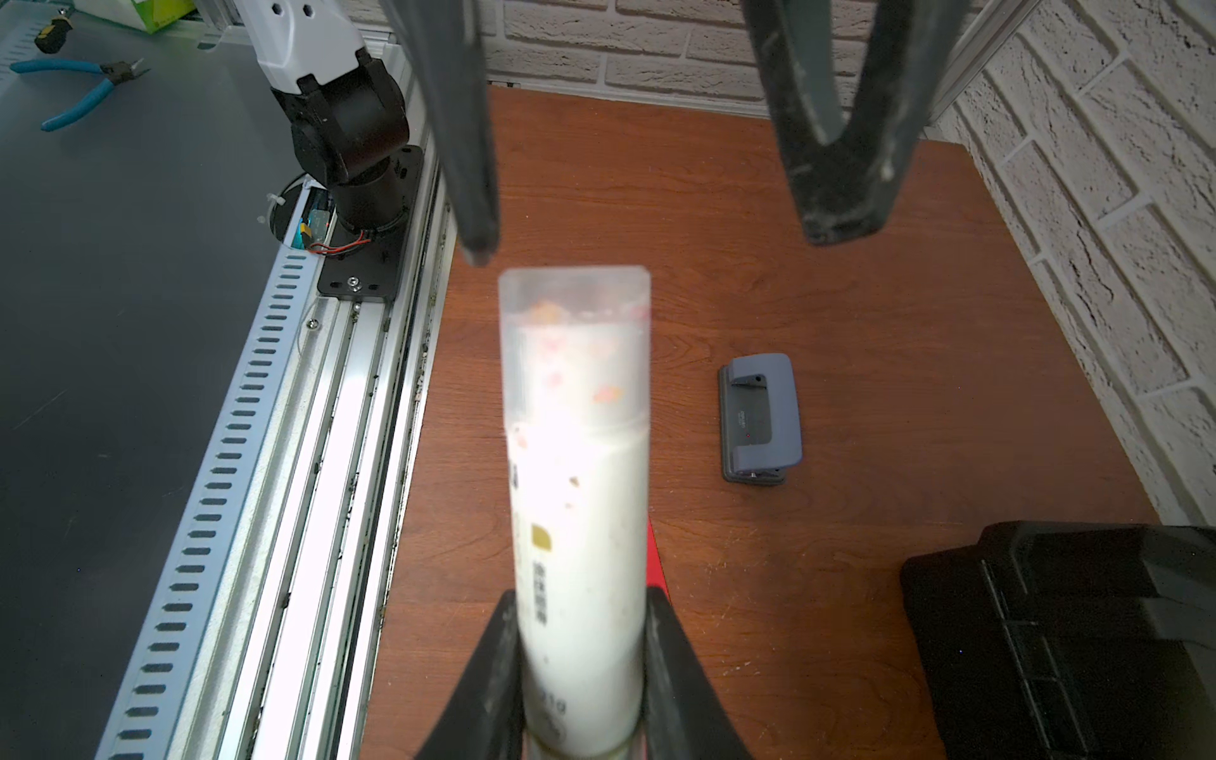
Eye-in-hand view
If the camera rolled a half turn around its lens axis, which side of the image would the black toolbox @ (1061,619) be on, right or left?
[A] right
[B] left
Answer:
[B]
To remove the part of the black toolbox @ (1061,619) from the shot by discarding one half, left or right, which half goes?
[A] right
[B] left
Answer:
[A]
